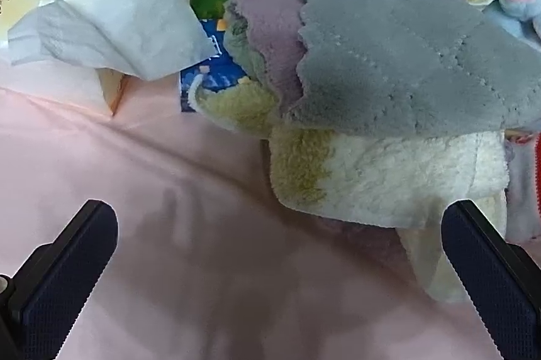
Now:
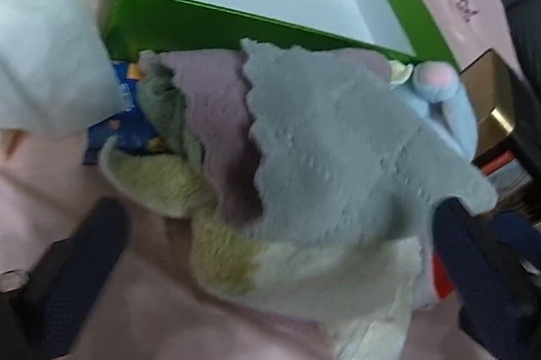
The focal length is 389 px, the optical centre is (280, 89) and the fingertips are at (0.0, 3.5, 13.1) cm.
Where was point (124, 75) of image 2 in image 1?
[213, 29]
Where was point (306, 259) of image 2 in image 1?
[372, 160]
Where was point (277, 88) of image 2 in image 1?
[331, 1]
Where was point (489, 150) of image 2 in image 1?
out of view
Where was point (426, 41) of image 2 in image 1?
out of view
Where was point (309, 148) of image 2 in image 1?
[355, 44]
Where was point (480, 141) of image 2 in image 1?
out of view
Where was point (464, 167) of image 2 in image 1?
[534, 57]
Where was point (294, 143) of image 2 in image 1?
[341, 41]
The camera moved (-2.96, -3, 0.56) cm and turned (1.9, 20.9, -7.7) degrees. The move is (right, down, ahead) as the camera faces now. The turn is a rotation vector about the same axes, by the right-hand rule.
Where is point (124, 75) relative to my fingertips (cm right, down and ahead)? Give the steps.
Same point in image 1: (213, 29)
Lens distortion: too large to triangulate
Estimated depth ≈ 18.5 cm
Right of the camera ≈ -7.9 cm
Down from the camera ≈ -0.8 cm
From the fingertips = (right, down, depth) − fingertips = (-7.9, -0.8, 18.5) − (0.0, 3.5, 13.1) = (-7.9, -4.3, 5.4) cm
Is that point where the fingertips would close? no
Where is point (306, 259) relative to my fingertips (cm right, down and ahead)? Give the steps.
Same point in image 1: (372, 160)
Lens distortion: noticeable, but triangulation still works here
Corrected for the turn = (372, 160) rotated by (-1.9, -20.9, 7.7) degrees = (218, 174)
Disparity in x = 218 − 306 = -88 px
Pixels from centre = 218 − 280 = -62 px
Depth = (focal length × move right − pixels from centre × move ahead) ÷ disparity = (389 × (-2.96) − (-62) × 0.56) ÷ (-88) = (-1151.44 − (-34.72)) ÷ (-88) = -1116.72 ÷ (-88) = 12.7 cm
Right of the camera ≈ 0.9 cm
Down from the camera ≈ 6.0 cm
From the fingertips = (right, down, depth) − fingertips = (0.9, 6.0, 12.7) − (0.0, 3.5, 13.1) = (0.9, 2.5, -0.4) cm
Is that point where the fingertips would close? no
